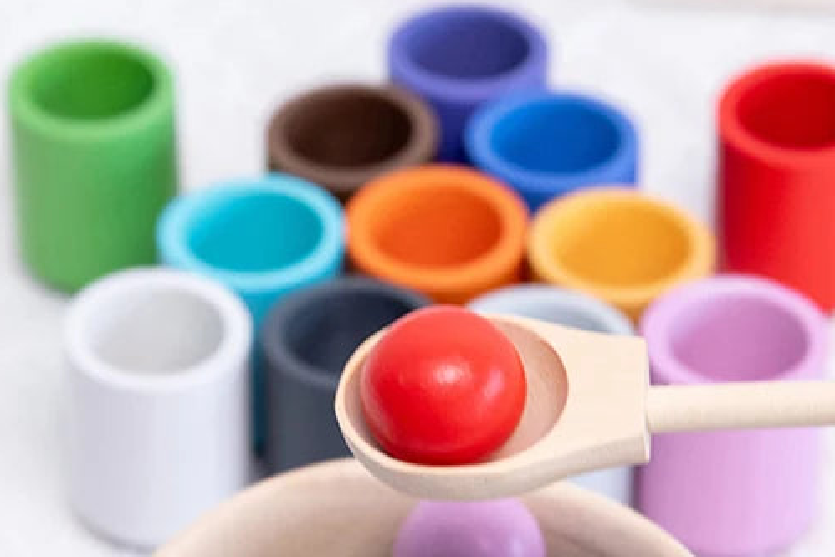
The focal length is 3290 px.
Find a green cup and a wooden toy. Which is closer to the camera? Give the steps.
Green cup: pixel (89, 159), depth: about 75.1 cm
Wooden toy: pixel (626, 412), depth: about 57.2 cm
Depths: 57.2 < 75.1
Answer: wooden toy
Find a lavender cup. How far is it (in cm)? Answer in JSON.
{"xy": [743, 462], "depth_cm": 69.7}
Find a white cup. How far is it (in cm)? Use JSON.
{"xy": [156, 402], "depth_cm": 69.9}
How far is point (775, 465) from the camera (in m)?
0.699
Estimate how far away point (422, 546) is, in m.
0.626
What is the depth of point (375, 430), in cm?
58.0
